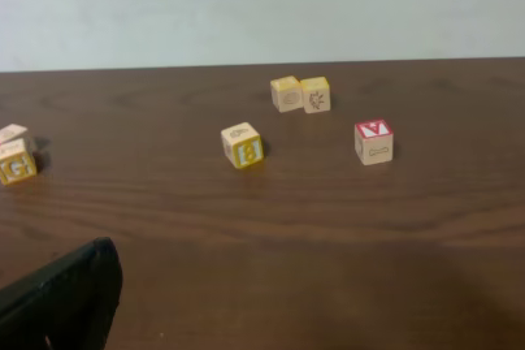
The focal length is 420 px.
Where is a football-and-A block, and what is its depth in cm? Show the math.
Pixel: (13, 163)
Edges: (6, 142), (19, 180)
Size in the image = √((19 − 6)² + (180 − 142)²) = 40 px
Physical size ≈ 4.0 cm
Depth = focal length × physical size ÷ size in the image = 420 × 4.0 ÷ 40 = 42.0 cm
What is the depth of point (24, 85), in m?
0.62
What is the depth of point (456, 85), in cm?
52.0
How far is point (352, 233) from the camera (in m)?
0.33
